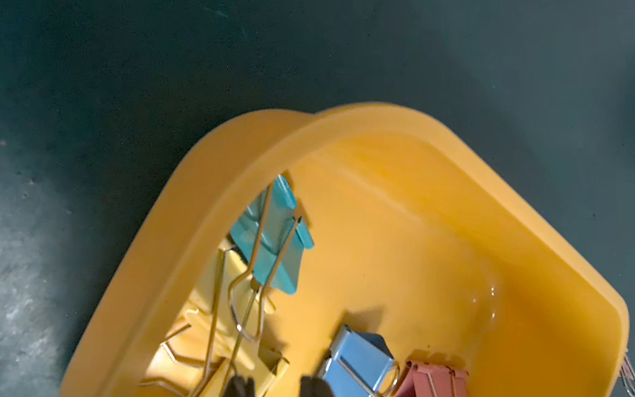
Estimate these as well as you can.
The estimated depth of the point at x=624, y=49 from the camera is 25.8 cm.
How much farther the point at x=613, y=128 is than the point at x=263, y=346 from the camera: 10.2 cm.
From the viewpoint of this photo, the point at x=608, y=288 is 18.8 cm away.
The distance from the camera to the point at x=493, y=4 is 19.1 cm.
